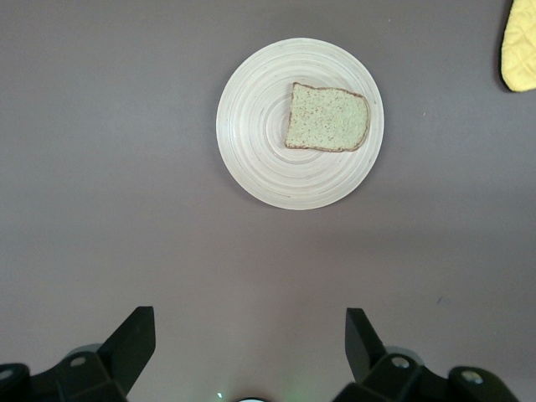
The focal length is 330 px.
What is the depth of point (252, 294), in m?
0.681
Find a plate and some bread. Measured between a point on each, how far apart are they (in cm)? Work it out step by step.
Plate: pixel (289, 179), depth ≈ 61.9 cm
Bread: pixel (330, 117), depth ≈ 58.0 cm
Gap across the image ≈ 12.9 cm
Depth gap = 61.9 − 58.0 = 3.9 cm
Straight-line distance = √(gap across the image² + depth gap²) = √(12.9² + 3.9²) = 13.5 cm
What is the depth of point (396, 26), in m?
0.588
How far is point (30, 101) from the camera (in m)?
0.632
